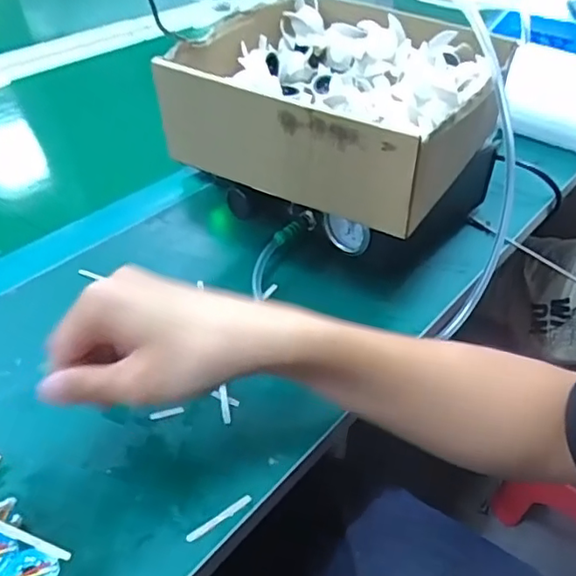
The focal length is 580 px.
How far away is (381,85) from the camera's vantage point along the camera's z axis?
45.6 cm

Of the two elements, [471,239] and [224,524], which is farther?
[471,239]

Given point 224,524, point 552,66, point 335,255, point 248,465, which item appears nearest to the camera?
point 224,524

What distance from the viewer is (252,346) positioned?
273mm

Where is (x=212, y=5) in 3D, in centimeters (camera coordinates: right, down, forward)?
(-10.1, -39.8, 92.7)

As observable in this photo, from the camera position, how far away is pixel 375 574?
0.41 metres

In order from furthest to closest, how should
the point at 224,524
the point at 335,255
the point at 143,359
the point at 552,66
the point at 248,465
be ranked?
1. the point at 552,66
2. the point at 335,255
3. the point at 248,465
4. the point at 224,524
5. the point at 143,359

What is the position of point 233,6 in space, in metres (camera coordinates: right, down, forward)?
(-0.069, -0.389, 0.904)

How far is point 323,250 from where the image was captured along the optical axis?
46.1 centimetres

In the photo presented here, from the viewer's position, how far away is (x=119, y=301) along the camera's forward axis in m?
0.28

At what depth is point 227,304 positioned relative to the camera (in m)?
0.28

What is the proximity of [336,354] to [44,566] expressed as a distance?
15.8cm

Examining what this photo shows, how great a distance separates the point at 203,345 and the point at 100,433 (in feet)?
0.39

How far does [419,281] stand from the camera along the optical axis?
44.6 centimetres

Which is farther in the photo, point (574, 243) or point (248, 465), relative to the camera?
point (574, 243)

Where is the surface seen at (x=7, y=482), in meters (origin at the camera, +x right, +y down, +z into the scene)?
(-0.148, 0.106, 0.316)

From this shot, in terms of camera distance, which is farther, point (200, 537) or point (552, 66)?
point (552, 66)

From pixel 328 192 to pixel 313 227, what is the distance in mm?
82

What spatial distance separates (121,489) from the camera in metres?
0.31

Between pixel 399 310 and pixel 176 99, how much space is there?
0.21 meters

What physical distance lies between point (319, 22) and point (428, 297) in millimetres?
247

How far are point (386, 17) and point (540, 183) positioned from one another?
0.21 m

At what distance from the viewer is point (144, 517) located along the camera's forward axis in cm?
29.9
